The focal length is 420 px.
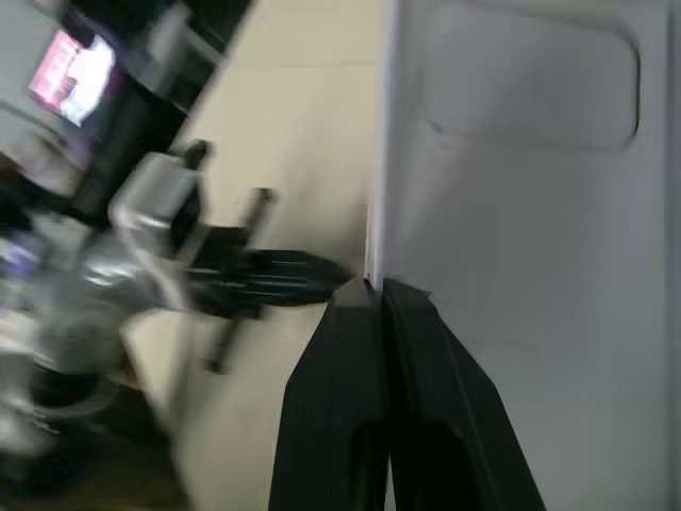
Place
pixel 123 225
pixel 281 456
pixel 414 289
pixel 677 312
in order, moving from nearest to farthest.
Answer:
pixel 281 456
pixel 414 289
pixel 677 312
pixel 123 225

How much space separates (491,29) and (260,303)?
0.627ft

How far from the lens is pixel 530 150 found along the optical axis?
13.6cm

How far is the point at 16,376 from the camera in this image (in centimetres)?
29.6

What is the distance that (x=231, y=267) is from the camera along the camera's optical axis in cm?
25.5

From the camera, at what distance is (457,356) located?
67 millimetres

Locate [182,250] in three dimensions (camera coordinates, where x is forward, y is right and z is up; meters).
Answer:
(0.246, -0.089, 0.002)

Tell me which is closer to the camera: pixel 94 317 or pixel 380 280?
pixel 380 280

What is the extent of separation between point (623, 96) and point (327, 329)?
0.465 ft

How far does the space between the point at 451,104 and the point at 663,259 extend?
0.087 metres

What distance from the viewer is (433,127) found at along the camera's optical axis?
0.130 metres

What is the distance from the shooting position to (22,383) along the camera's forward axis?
0.975 ft

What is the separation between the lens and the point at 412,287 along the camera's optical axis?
83 millimetres

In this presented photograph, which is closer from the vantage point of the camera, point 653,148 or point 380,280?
point 380,280

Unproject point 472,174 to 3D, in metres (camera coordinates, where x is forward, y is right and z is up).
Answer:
(0.129, 0.043, 0.025)

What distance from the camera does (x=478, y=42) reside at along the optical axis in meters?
0.138

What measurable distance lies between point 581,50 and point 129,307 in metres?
0.289

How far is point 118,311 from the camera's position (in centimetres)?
28.7

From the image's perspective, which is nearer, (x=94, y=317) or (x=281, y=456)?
(x=281, y=456)

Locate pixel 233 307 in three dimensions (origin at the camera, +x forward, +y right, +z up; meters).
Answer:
(0.265, -0.064, -0.033)

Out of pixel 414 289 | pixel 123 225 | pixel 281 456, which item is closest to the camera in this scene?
pixel 281 456

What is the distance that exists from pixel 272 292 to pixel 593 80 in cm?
18.6
